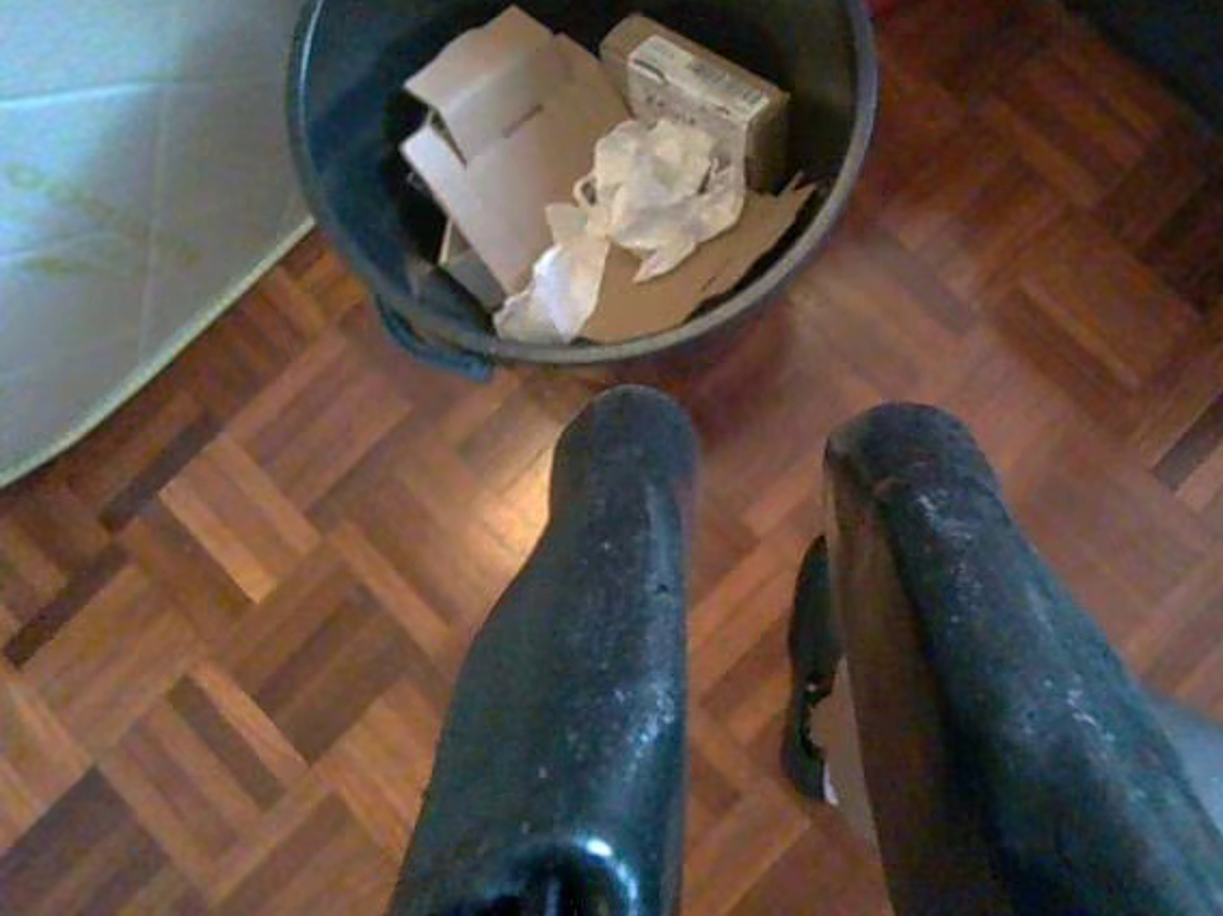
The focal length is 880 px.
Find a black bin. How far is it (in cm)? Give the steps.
Pixel: (854, 52)
Endpoints: (290, 129), (874, 129)
Size in pixels = 874 - 290 = 584 px
Real size ~ 28.4 cm
Distance from the camera = focal length * real size / size in pixels = 880 * 28.4 / 584 = 42.8 cm
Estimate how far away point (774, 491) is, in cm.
66.7
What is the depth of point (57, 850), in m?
0.652
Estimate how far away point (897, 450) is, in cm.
8.7
